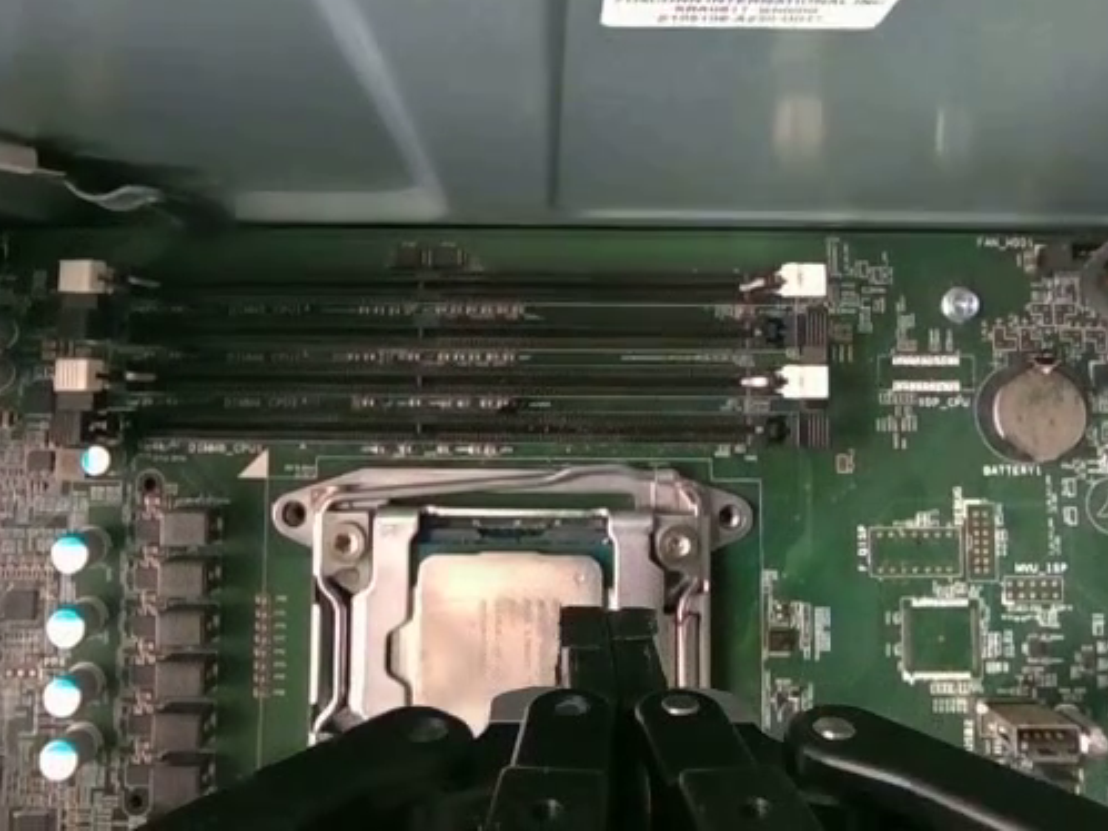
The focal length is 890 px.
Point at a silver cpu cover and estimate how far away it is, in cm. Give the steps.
Pixel: (438, 592)
Edge pixels: (313, 604), (710, 587)
Size in the image = √((710 − 313)² + (604 − 587)²) = 397 px
True size ≈ 8.3 cm
Distance from the camera = focal length × true size ÷ size in the image = 890 × 8.3 ÷ 397 = 18.6 cm
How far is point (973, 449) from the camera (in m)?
0.19
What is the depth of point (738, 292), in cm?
19.1
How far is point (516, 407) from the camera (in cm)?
19.1
